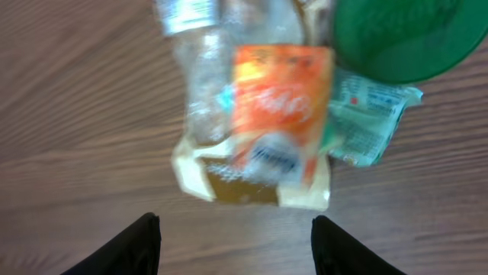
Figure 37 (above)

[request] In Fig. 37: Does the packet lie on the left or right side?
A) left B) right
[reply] B
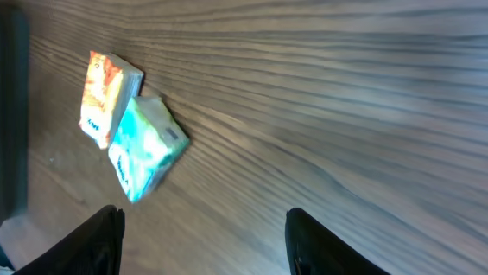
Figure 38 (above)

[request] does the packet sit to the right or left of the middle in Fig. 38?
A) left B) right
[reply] A
